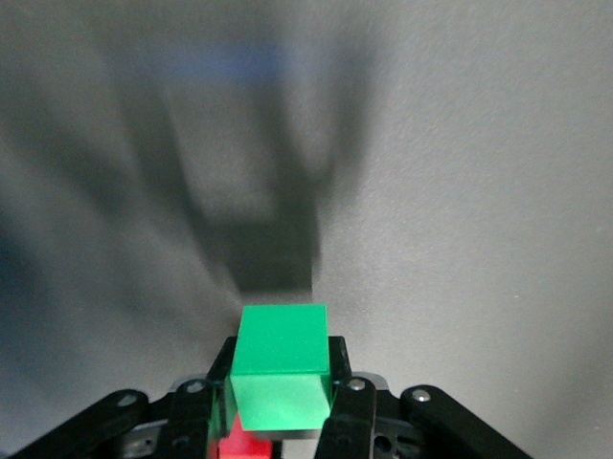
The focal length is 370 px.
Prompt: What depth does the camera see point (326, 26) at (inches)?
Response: About 4.5 in.

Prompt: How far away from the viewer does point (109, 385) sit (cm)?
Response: About 22.6 cm.

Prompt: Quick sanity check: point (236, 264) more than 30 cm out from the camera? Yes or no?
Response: No.

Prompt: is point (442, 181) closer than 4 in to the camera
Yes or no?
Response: No.

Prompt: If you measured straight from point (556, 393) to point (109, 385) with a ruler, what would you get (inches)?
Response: 11.4 in

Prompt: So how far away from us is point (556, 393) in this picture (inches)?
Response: Looks like 9.7 in.

